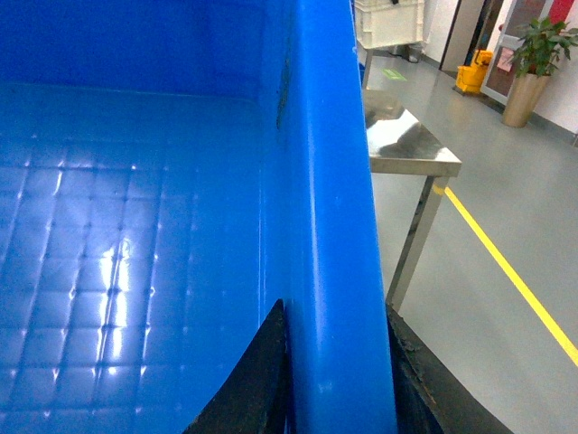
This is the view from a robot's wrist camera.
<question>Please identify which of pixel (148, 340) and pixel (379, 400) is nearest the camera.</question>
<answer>Of pixel (148, 340) and pixel (379, 400), the lower depth value goes to pixel (379, 400).</answer>
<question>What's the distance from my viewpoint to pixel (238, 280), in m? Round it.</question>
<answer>The photo places pixel (238, 280) at a depth of 0.23 m.</answer>
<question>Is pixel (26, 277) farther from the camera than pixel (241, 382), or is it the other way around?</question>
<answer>Comparing how far pixel (26, 277) and pixel (241, 382) are from the camera, the farther is pixel (26, 277).</answer>
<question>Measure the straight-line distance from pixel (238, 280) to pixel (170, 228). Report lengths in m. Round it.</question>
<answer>The estimated distance from pixel (170, 228) to pixel (238, 280) is 0.06 m.</answer>
